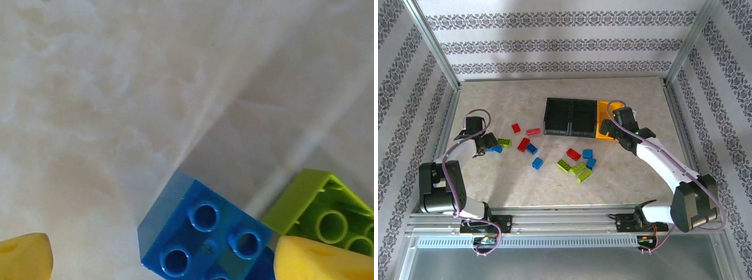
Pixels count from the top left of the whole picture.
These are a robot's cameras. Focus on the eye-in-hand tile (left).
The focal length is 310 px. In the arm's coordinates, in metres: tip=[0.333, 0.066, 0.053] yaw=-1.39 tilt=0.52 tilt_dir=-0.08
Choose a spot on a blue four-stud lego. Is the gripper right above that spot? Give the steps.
Blue four-stud lego: at (209, 248)
Going straight down, the gripper lands at: (161, 247)
Gap right in the picture ~ 0.015 m
Gap up in the picture ~ -0.001 m
Picture right, in the arm's axes = (cos(yaw), sin(yaw)) = (cos(-1.39), sin(-1.39)) = (0.180, -0.984)
Picture up, in the arm's axes = (-sin(yaw), cos(yaw)) = (0.984, 0.180)
Move = gap right * picture right + gap up * picture up = 0.015 * (0.180, -0.984) + (-0.001) * (0.984, 0.180) = (0.002, -0.015) m
Goal = tip + move = (0.333, 0.066) + (0.002, -0.015) = (0.335, 0.051) m
Distance to move = sqrt(0.002**2 + (-0.015)**2) = 0.015 m
Lined up (within 0.02 m)? 0.015 < 0.02, so yes
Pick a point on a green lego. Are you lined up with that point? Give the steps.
Green lego: at (332, 219)
Going straight down, the gripper lands at: (161, 247)
Gap right in the picture ~ 0.072 m
Gap up in the picture ~ 0.003 m
Picture right, in the arm's axes = (cos(yaw), sin(yaw)) = (cos(-1.39), sin(-1.39)) = (0.180, -0.984)
Picture up, in the arm's axes = (-sin(yaw), cos(yaw)) = (0.984, 0.180)
Move = gap right * picture right + gap up * picture up = 0.072 * (0.180, -0.984) + 0.003 * (0.984, 0.180) = (0.016, -0.070) m
Goal = tip + move = (0.333, 0.066) + (0.016, -0.070) = (0.349, -0.004) m
Distance to move = sqrt(0.016**2 + (-0.070)**2) = 0.072 m
Lined up (within 0.02 m)? 0.072 >= 0.02, so no
